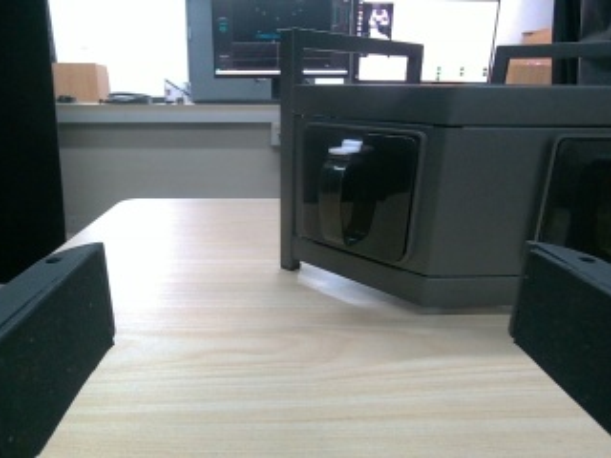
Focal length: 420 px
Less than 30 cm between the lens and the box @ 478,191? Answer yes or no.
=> yes
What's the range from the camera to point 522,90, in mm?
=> It's roughly 218 mm from the lens.
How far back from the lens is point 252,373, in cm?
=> It's roughly 19.4 cm from the lens.
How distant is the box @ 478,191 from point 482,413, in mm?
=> Estimated: 112 mm.
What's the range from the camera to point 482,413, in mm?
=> Looks like 177 mm.
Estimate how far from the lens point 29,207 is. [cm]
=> I'd say 121.4 cm.
